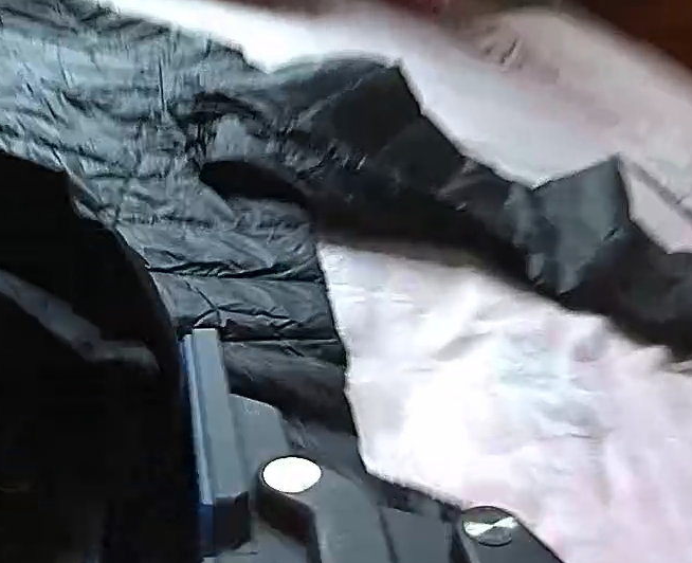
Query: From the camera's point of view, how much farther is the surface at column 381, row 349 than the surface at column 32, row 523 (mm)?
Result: 224mm more distance.
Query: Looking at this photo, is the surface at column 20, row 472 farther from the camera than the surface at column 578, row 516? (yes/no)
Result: No.
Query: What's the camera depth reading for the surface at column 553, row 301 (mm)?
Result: Roughly 389mm from the viewpoint.
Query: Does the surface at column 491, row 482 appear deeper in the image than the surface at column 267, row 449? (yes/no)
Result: Yes.
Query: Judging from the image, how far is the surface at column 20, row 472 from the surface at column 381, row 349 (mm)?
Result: roughly 227mm
